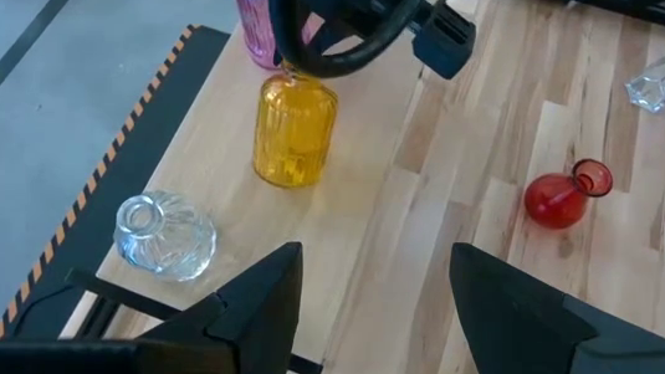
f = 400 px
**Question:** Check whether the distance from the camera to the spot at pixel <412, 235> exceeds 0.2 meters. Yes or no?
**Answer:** Yes.

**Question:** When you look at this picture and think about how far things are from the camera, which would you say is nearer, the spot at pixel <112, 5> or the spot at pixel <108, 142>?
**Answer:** spot at pixel <108, 142>

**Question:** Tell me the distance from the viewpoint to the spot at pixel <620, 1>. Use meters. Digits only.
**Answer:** 0.608

